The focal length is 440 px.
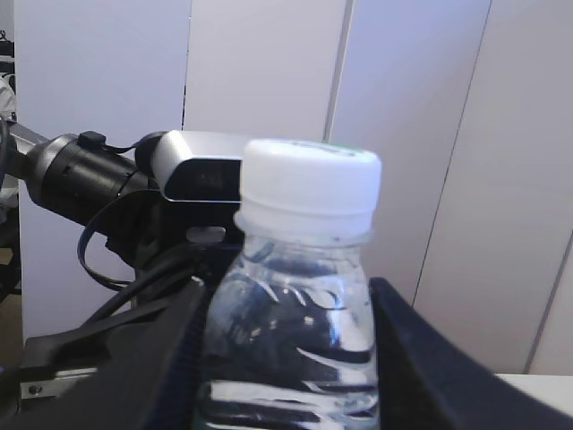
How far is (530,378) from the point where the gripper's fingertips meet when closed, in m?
0.960

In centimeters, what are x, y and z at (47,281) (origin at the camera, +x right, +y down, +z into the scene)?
(-62.1, 21.7, 114.2)

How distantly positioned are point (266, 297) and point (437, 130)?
1306mm

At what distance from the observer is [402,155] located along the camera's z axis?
1298 mm

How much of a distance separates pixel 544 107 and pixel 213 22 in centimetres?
93.9

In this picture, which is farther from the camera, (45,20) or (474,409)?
(45,20)

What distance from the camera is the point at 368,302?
9.9cm

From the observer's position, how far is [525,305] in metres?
1.479

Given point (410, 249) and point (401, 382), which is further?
point (410, 249)

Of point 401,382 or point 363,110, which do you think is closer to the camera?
point 401,382

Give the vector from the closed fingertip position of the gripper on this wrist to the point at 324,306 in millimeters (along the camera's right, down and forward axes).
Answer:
(9, -3, -29)

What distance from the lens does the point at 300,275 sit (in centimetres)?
9.4

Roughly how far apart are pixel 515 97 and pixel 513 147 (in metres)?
0.145

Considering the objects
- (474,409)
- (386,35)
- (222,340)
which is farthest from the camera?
(386,35)

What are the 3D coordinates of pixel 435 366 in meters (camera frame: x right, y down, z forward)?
(0.025, 0.029, 0.076)

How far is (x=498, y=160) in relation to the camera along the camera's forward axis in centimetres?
132.0

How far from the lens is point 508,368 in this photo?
61.65 inches

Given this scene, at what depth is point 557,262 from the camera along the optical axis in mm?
1416

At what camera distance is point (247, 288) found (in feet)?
0.314

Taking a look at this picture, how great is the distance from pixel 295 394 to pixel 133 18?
112.2cm

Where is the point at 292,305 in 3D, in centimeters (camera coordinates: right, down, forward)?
(0.1, 2.2, 9.1)

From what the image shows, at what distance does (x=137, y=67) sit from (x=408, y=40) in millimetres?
706

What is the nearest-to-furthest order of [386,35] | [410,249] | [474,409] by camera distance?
1. [474,409]
2. [386,35]
3. [410,249]

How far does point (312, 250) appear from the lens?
0.094m

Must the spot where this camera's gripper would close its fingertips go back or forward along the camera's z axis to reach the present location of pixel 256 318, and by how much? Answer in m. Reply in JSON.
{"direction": "back", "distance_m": 0.030}

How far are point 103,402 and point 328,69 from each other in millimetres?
1158

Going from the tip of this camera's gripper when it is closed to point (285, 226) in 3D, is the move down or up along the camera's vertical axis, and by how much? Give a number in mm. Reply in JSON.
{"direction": "up", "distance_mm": 19}
